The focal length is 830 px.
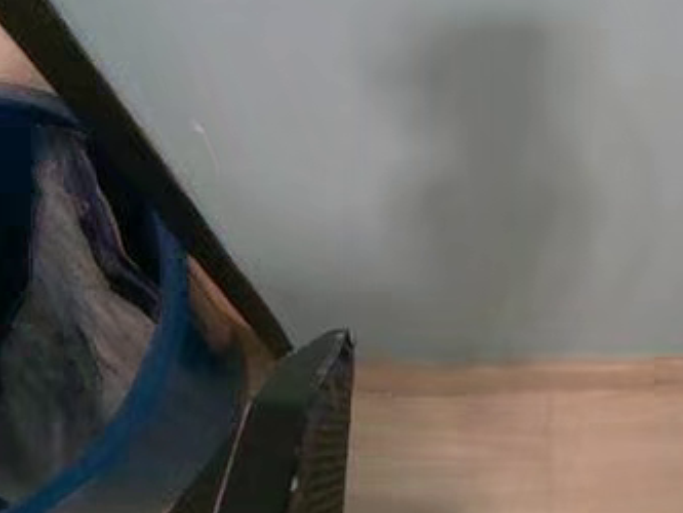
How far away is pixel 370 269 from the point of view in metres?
0.527

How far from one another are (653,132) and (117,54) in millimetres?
226

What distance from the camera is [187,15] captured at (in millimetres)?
313

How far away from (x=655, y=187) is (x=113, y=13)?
0.854ft

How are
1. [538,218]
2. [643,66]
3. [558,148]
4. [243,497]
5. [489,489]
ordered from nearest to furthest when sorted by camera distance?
1. [243,497]
2. [643,66]
3. [558,148]
4. [538,218]
5. [489,489]

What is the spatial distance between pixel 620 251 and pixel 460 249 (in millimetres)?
96

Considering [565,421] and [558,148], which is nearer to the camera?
[558,148]

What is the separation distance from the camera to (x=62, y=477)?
49.6 centimetres

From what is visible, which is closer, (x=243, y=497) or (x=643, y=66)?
(x=243, y=497)

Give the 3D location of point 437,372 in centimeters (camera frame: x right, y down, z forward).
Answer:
(8.5, 10.2, 72.5)

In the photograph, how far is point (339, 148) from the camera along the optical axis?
39.1 centimetres

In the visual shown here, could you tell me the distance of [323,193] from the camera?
0.436 m

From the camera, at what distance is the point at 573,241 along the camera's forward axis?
471mm

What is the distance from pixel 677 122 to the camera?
0.347 m

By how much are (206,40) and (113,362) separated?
391 mm

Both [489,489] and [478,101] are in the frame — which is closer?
[478,101]

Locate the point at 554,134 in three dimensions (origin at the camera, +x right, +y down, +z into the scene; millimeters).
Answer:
(95, -54, 364)

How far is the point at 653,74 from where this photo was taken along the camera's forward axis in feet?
1.042

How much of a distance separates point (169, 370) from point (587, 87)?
0.313 metres

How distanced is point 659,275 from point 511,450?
272mm

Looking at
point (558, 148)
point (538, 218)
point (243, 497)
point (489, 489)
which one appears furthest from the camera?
point (489, 489)

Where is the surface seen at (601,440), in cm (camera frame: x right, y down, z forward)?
(23.0, 16.4, 71.6)

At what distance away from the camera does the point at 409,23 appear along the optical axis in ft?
0.995
